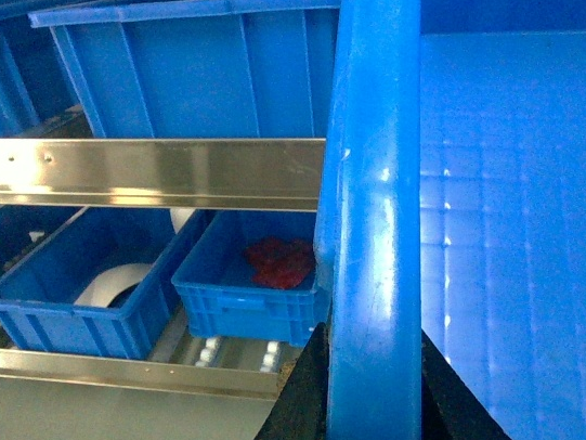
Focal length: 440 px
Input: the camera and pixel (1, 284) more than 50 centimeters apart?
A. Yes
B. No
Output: A
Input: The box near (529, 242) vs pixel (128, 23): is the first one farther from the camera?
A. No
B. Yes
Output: A
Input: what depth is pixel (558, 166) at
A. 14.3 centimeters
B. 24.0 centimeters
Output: B
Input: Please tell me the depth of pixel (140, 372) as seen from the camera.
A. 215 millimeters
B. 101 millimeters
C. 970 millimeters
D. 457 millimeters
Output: C
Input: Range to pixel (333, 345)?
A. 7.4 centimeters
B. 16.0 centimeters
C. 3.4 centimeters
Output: A
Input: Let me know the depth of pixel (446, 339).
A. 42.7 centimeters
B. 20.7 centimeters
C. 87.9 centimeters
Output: B
